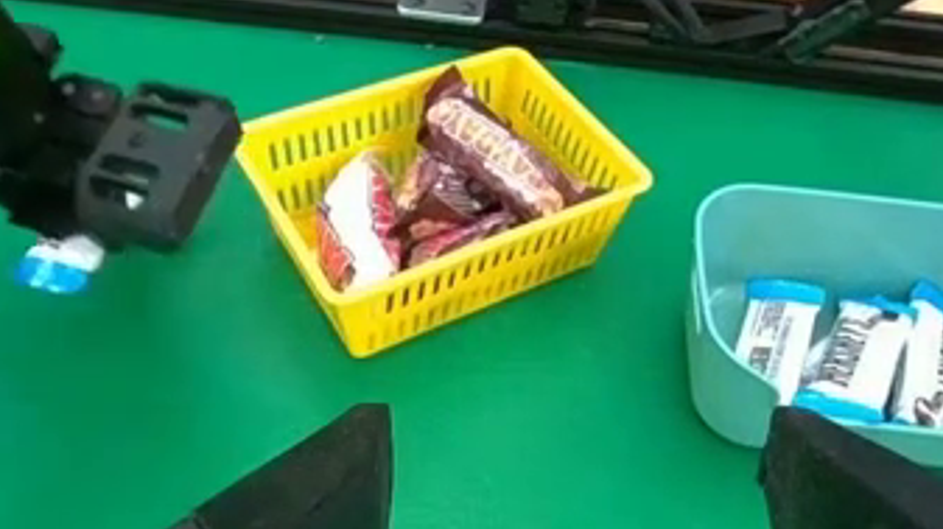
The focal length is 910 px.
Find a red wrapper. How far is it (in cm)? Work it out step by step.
Pixel: (359, 247)
Opposite edges: (318, 226), (395, 215)
Size in pixels = sqrt((395 - 318)**2 + (226 - 215)**2) = 78 px
True size ~ 3.4 cm
Distance = focal length * true size / size in pixels = 910 * 3.4 / 78 = 39.7 cm
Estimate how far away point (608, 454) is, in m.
0.360
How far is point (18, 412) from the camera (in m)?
0.353
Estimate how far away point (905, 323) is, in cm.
38.6
